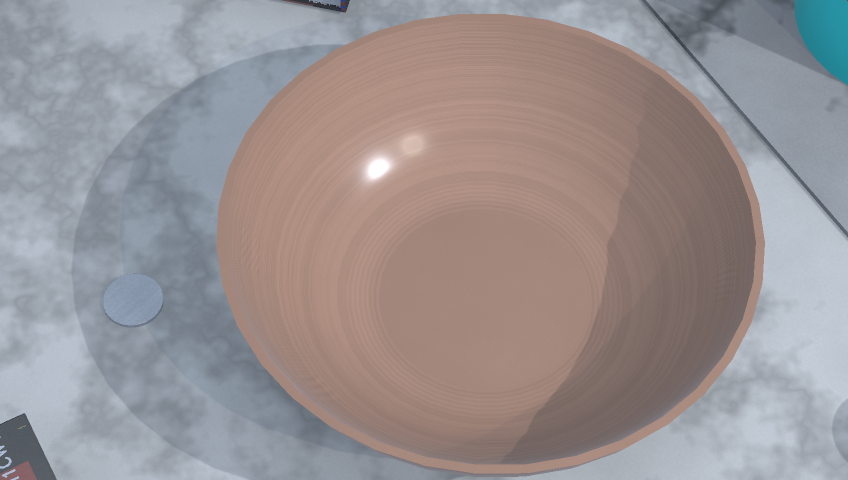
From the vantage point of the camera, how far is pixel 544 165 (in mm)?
638

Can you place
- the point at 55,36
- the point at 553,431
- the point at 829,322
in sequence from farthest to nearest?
the point at 55,36 → the point at 829,322 → the point at 553,431

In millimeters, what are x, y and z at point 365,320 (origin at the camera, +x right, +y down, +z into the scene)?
(-21, 28, 607)

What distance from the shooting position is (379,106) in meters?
0.629

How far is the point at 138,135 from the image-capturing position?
2.149 feet

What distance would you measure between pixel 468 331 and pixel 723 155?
0.108 metres

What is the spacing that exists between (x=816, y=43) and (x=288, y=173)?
0.714 feet

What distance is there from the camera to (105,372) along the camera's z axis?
1.968ft

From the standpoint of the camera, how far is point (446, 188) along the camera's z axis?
2.093 ft

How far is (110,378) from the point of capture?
599 millimetres

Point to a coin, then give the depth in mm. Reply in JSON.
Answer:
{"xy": [133, 300], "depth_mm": 613}

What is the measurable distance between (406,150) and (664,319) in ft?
0.377

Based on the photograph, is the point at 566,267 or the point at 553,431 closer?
the point at 553,431

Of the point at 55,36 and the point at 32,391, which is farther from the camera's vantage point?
the point at 55,36

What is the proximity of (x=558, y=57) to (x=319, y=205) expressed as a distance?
10.2 centimetres

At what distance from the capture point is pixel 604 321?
609 millimetres

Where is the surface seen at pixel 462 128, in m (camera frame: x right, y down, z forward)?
(0.014, -0.041, 0.639)

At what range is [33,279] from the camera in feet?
2.033
